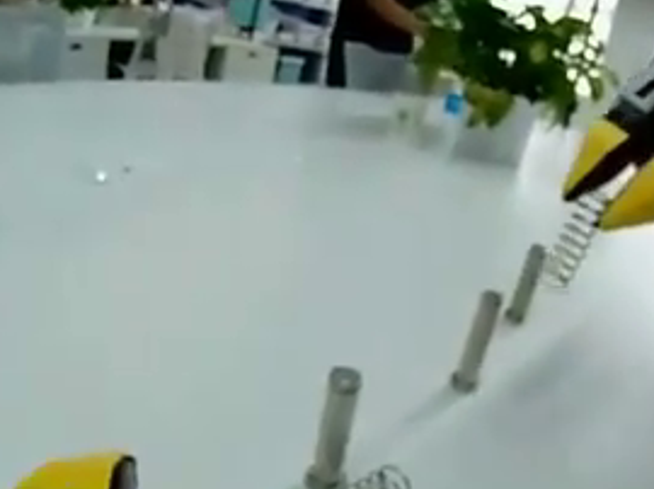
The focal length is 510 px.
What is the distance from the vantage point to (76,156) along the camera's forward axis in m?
0.53

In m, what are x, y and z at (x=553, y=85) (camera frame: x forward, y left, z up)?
(0.794, -0.382, 0.278)

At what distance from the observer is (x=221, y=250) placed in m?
0.38

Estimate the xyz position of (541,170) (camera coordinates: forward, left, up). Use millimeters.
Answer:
(890, -396, 139)

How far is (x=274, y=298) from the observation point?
0.33 meters

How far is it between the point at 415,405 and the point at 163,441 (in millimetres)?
126

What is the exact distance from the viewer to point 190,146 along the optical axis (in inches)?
24.97

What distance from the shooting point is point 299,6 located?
4834 mm

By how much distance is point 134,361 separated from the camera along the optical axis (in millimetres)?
249

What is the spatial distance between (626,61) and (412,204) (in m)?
4.76

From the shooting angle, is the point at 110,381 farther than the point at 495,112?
No

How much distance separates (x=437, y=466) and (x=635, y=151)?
0.18 m

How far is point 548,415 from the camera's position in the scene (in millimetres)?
252

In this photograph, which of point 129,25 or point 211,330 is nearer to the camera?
point 211,330

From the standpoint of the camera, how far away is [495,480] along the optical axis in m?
0.20

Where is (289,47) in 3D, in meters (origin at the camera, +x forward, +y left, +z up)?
(4.862, 0.436, 1.941)

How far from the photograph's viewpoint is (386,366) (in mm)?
280

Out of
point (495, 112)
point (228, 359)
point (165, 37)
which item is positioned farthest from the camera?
point (165, 37)

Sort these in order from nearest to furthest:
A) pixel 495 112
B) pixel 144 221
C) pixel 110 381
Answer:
pixel 110 381, pixel 144 221, pixel 495 112

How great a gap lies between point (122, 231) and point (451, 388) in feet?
0.89

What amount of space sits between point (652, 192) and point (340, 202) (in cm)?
36.4

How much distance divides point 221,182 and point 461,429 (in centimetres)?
37.1

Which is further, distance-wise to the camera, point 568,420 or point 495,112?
point 495,112
